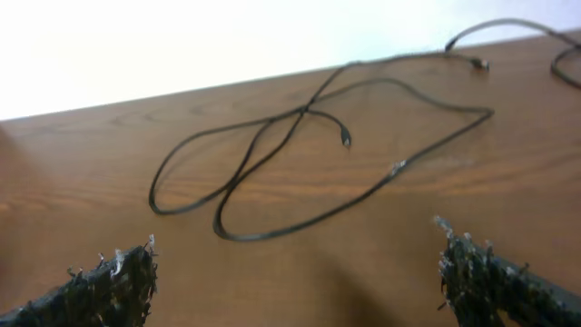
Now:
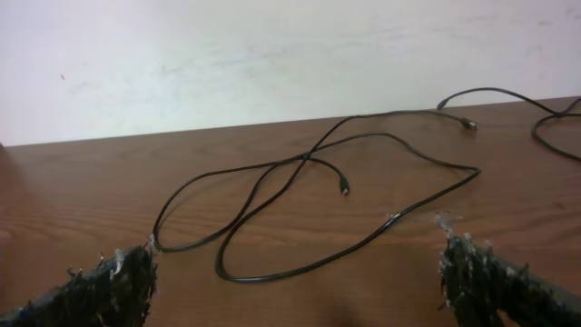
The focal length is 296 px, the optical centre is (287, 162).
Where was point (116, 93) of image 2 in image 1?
[101, 56]
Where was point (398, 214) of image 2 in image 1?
[403, 163]
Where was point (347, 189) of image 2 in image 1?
[348, 140]
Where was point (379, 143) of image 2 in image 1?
[382, 90]
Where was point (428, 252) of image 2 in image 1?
[436, 200]
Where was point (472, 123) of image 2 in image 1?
[484, 63]
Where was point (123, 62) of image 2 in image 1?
[104, 20]
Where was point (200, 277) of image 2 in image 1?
[198, 237]
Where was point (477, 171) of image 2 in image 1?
[489, 113]
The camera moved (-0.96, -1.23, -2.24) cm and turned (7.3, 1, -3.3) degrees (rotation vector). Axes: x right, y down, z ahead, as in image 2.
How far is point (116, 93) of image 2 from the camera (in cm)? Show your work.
In image 1: (101, 56)
Lens distortion: small
With the camera's turn undone = (101, 56) rotated by (-7.3, -1, 3.3) degrees = (106, 86)
Parallax in x = 106 - 116 = -10 px
Pixels from centre = 106 - 287 = -181 px
Depth = (focal length * move right - pixels from centre * move ahead) / parallax = (296 * (-0.96) - (-181) * (-2.24)) / (-10) = (-284.16 - 405.44) / (-10) = -689.6 / (-10) = 69.0 cm
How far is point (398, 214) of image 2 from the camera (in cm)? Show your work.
In image 1: (403, 163)
Lens distortion: small
With the camera's turn undone = (403, 163) rotated by (-7.3, -1, 3.3) degrees = (397, 207)
Parallax in y = 207 - 214 = -7 px, too small to triangulate
Estimated depth ≈ 34.4 cm
